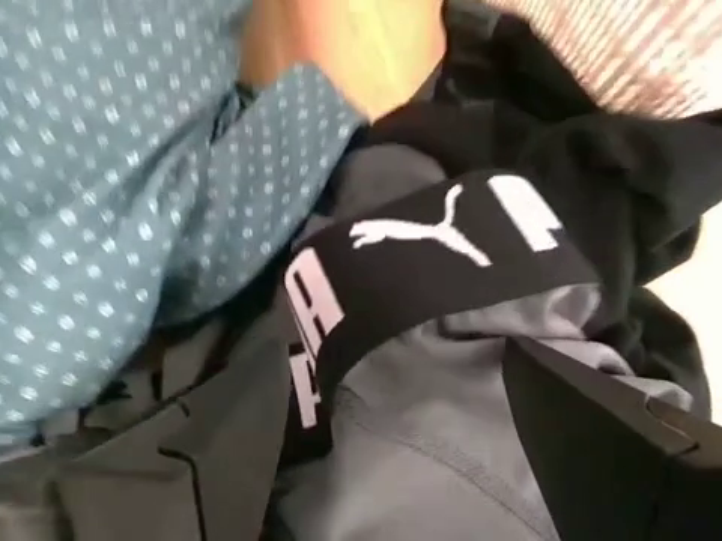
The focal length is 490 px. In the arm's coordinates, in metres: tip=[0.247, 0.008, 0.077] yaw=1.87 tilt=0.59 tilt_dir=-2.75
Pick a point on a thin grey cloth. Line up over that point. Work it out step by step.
Thin grey cloth: at (439, 406)
Going straight down, the gripper lands at: (407, 351)
Offset right in the picture ≈ 0.008 m
Offset up in the picture ≈ -0.012 m
Picture right, in the arm's axes = (cos(yaw), sin(yaw)) = (cos(1.87), sin(1.87)) = (-0.295, 0.956)
Picture up, in the arm's axes = (-sin(yaw), cos(yaw)) = (-0.956, -0.295)
Move = offset right * picture right + offset up * picture up = 0.008 * (-0.295, 0.956) + (-0.012) * (-0.956, -0.295) = (0.009, 0.011) m
New position = tip + move = (0.247, 0.008) + (0.009, 0.011) = (0.256, 0.019) m
Length of the move = sqrt(0.009^2 + 0.011^2) = 0.014 m
Lined up already (within 0.02 m)? 0.014 < 0.02, so yes
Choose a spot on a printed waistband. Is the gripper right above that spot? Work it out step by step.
Printed waistband: at (424, 248)
Going straight down, the gripper lands at: (407, 351)
Offset right in the picture ≈ 0.005 m
Offset up in the picture ≈ 0.024 m
Picture right, in the arm's axes = (cos(yaw), sin(yaw)) = (cos(1.87), sin(1.87)) = (-0.295, 0.956)
Picture up, in the arm's axes = (-sin(yaw), cos(yaw)) = (-0.956, -0.295)
Move = offset right * picture right + offset up * picture up = 0.005 * (-0.295, 0.956) + 0.024 * (-0.956, -0.295) = (-0.024, -0.002) m
New position = tip + move = (0.247, 0.008) + (-0.024, -0.002) = (0.223, 0.006) m
Length of the move = sqrt((-0.024)^2 + (-0.002)^2) = 0.024 m
Lined up (within 0.02 m)? 0.024 >= 0.02, so no
